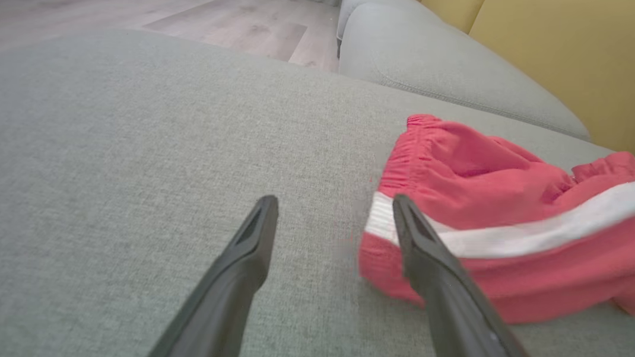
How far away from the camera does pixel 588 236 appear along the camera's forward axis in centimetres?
14.1

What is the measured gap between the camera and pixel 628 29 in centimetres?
62.6

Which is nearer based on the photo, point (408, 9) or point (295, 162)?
point (295, 162)

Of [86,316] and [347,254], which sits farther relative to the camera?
[347,254]

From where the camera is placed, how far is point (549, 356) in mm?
139

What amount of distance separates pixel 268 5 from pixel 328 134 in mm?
2683

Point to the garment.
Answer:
(518,203)

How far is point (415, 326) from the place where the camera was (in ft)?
0.457

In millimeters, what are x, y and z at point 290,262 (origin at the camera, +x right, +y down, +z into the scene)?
(-14, 44, 152)

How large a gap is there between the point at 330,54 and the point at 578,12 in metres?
1.207

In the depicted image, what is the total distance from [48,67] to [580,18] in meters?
1.195

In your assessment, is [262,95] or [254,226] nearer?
[254,226]

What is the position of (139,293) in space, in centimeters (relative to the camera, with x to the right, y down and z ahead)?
(-7.8, 5.1, 12.9)

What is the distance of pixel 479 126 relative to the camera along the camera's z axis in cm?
33.2

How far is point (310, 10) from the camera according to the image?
2.700m

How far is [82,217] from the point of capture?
0.150m

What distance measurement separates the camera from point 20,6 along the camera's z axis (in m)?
1.316

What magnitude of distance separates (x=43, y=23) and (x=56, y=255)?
1666 mm
